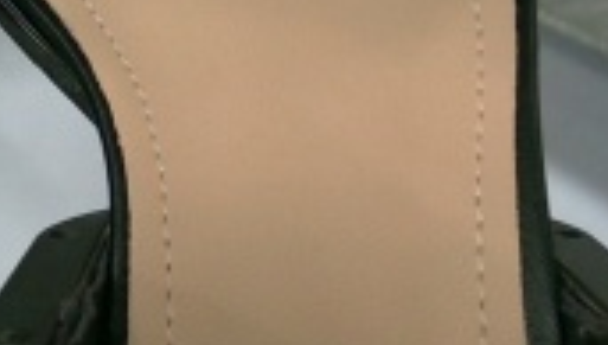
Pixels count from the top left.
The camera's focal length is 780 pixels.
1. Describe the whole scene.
A smooth tan surface with a dark edge on each side fills most of the view, with a line of pale stitching running down near each side. Dark, shiny shapes sit at the lower left and lower right. The background is a blurry pale grey.
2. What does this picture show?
It shows a close-up of a tan, leather-like piece with stitched sides and dark edges against a blurred grey background.
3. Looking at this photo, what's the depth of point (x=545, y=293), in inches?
about 3.0 inches
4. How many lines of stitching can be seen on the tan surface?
Two
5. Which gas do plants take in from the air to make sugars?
Carbon dioxide
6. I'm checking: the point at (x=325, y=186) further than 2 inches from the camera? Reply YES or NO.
YES
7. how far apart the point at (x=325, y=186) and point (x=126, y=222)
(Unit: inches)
about 0.8 inches
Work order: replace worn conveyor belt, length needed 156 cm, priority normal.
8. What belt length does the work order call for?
156 cm
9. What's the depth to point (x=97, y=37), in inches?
about 3.1 inches
